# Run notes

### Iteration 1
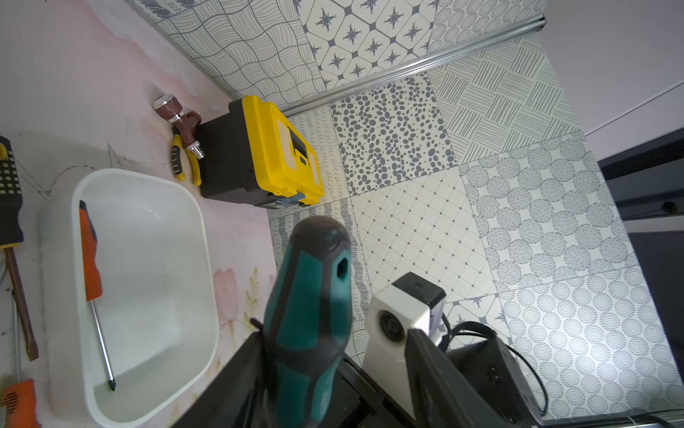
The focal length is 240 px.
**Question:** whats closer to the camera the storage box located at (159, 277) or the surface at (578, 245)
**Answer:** The storage box located at (159, 277) is the nearer one.

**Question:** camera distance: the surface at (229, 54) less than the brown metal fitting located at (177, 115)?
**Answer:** No.

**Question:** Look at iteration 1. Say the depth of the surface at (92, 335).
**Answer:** Depth: 10.2 in.

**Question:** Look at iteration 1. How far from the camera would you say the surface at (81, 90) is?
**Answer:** The depth is 12.2 in.


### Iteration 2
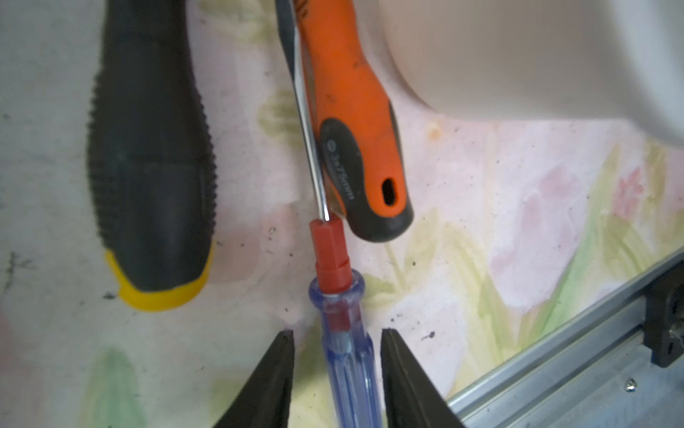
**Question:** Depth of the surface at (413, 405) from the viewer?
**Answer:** Somewhere near 2.5 in.

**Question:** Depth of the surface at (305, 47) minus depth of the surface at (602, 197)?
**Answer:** -2.8 in, approximately.

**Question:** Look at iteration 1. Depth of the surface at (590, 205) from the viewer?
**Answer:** Roughly 25.0 in.

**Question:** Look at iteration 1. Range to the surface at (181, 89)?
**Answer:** Roughly 19.6 in from the viewpoint.

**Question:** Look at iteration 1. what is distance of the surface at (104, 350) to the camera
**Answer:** It's roughly 10.4 in from the lens.

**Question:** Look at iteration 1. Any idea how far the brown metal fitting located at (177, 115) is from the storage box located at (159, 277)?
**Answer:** My estimate is 10.3 in.

